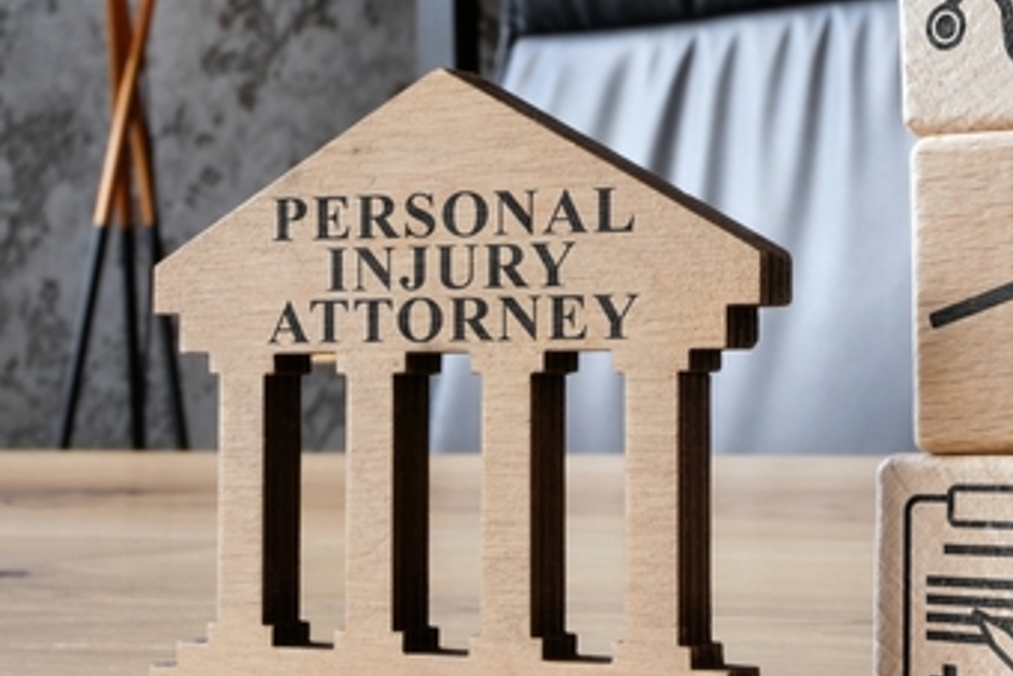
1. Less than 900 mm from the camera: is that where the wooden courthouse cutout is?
yes
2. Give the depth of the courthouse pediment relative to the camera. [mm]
384 mm
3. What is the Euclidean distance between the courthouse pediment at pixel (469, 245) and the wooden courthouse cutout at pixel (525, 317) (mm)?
13 mm
